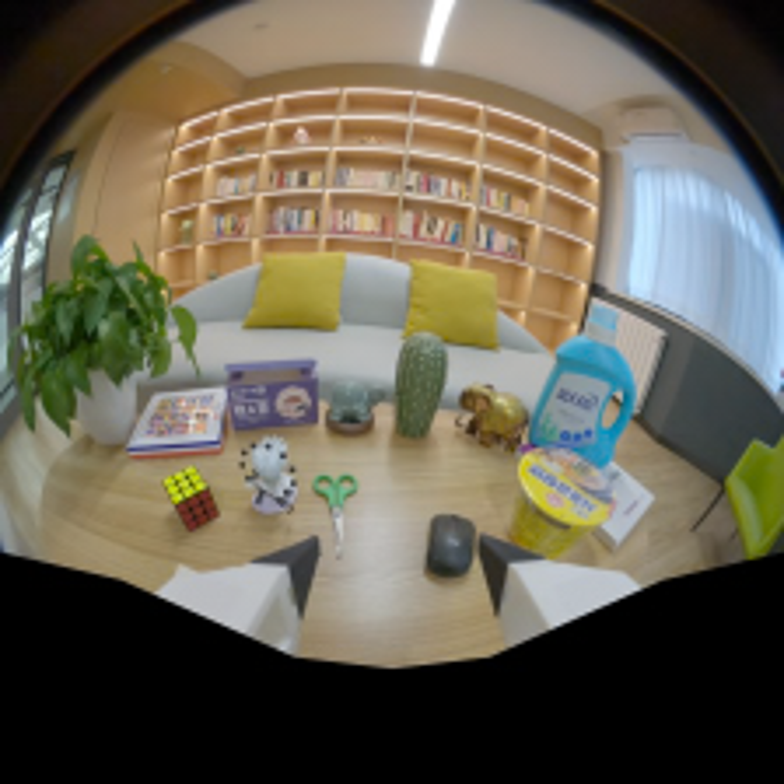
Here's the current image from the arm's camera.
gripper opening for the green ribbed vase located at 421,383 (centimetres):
8
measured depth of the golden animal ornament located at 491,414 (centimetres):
54
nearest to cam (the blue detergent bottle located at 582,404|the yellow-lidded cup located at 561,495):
yellow-lidded cup
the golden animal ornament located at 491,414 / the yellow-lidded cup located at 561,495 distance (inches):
9
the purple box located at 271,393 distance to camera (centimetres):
51
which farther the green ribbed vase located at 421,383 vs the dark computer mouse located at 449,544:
green ribbed vase
